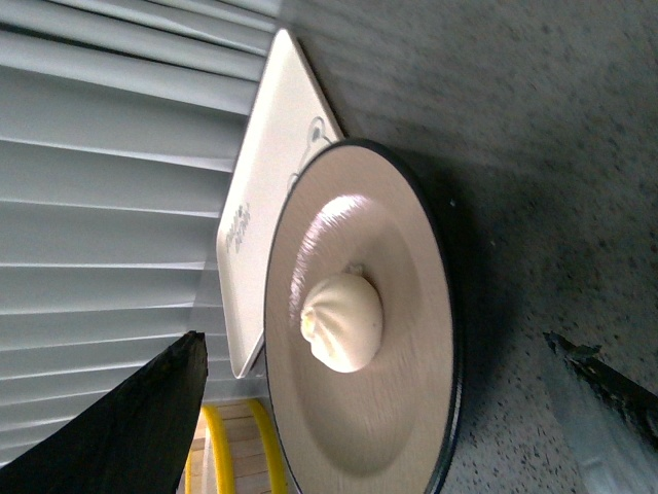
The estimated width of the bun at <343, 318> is 4.8 cm.
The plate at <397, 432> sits 21.3 cm from the camera.
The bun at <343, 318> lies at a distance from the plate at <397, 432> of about 6.5 cm.
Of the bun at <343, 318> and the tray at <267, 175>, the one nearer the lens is the bun.
